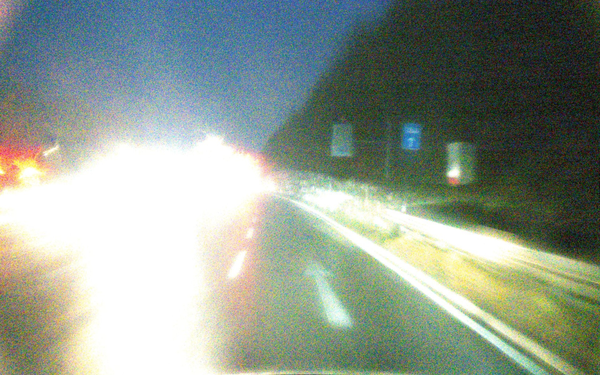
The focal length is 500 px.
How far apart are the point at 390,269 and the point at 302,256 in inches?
81.8

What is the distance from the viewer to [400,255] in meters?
10.1

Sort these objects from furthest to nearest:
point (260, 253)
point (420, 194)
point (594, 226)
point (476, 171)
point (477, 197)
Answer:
point (476, 171) > point (420, 194) > point (477, 197) > point (260, 253) > point (594, 226)

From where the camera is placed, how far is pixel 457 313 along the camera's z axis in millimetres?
6209

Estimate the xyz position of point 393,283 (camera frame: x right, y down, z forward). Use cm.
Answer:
(135, 143, 768)

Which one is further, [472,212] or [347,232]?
[347,232]

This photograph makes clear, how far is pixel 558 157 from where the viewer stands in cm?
1082

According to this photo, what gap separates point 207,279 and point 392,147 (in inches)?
274

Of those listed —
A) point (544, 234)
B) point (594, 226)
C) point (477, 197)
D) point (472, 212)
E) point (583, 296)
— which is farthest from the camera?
point (472, 212)

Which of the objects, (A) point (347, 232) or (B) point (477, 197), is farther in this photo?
(A) point (347, 232)

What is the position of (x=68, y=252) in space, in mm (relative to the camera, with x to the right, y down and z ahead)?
(-5125, 1399, 10942)

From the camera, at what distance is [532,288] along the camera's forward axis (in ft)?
19.8

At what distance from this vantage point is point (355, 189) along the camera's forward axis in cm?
2250

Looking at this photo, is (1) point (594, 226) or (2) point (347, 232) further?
(2) point (347, 232)

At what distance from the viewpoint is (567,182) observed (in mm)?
9356

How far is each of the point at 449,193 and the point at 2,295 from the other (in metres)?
11.8

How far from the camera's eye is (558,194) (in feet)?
31.1

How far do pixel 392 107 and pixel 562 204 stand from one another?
17.3 ft

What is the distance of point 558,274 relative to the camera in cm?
511

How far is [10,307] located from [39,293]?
834 mm

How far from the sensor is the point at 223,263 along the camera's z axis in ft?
30.3

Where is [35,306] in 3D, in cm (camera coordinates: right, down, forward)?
(-327, 141, 612)

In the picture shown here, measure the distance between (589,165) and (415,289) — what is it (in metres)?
3.68
